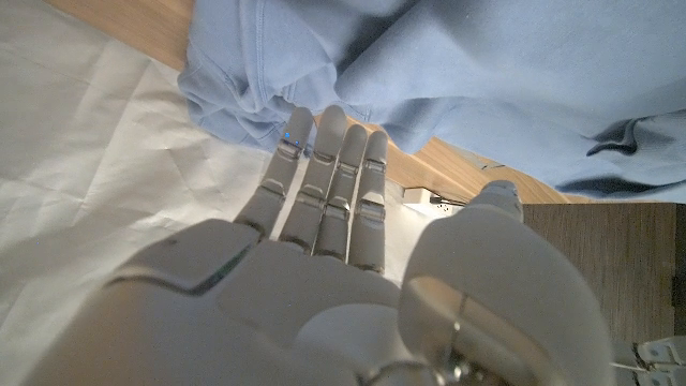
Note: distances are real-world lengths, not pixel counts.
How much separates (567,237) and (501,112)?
1690 millimetres

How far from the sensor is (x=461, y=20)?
153 millimetres

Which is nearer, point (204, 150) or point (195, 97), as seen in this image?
point (195, 97)

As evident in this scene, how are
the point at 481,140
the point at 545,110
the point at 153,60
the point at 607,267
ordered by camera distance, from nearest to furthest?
the point at 545,110 → the point at 481,140 → the point at 153,60 → the point at 607,267

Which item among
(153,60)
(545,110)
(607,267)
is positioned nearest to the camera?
(545,110)

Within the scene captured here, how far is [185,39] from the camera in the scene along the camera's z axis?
1.141 ft

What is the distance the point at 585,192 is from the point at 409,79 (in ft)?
1.25

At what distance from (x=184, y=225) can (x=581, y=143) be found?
57.9 centimetres

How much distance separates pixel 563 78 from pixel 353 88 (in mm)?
156

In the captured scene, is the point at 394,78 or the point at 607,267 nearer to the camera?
the point at 394,78

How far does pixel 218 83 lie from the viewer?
311 mm

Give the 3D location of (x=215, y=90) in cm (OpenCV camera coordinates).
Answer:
(-18.1, -14.1, 32.8)

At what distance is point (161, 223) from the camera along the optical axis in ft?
1.29

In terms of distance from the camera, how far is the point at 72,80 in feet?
1.23

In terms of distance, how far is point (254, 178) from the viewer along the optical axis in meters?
0.50

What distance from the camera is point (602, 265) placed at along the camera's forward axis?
131.0 centimetres

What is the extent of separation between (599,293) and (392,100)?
1755 mm

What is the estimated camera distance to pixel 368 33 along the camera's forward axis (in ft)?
0.67

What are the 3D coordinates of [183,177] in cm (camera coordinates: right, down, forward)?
(-29.5, -4.0, 42.9)

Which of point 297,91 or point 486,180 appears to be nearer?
point 297,91

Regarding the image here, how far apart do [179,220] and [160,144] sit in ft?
0.44

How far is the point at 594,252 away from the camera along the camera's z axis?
1.35 meters

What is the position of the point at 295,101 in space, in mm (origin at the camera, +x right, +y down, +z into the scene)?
(-69, -123, 316)
